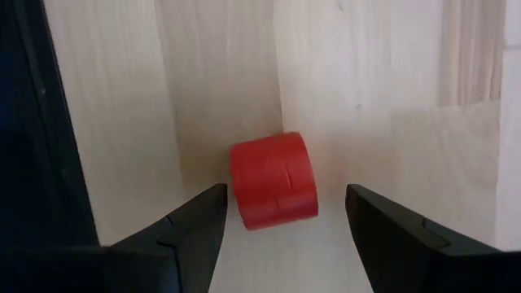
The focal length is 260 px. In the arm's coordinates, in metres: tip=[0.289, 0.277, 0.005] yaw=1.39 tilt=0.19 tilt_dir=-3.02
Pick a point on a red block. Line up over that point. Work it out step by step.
Red block: at (272, 172)
Where the gripper would land: (287, 192)
Gap right in the image ~ -0.006 m
Gap up in the image ~ 0.012 m
Image right, in the arm's axes = (cos(yaw), sin(yaw)) = (cos(1.39), sin(1.39)) = (0.180, 0.984)
Image up, in the arm's axes = (-sin(yaw), cos(yaw)) = (-0.984, 0.180)
Move = gap right * image right + gap up * image up = -0.006 * (0.180, 0.984) + 0.012 * (-0.984, 0.180) = (-0.013, -0.004) m
Target = tip + move = (0.289, 0.277) + (-0.013, -0.004) = (0.276, 0.273) m
Length of the move = sqrt((-0.013)**2 + (-0.004)**2) = 0.014 m
Lined up to begin with (within 0.02 m)? 0.014 < 0.02, so yes
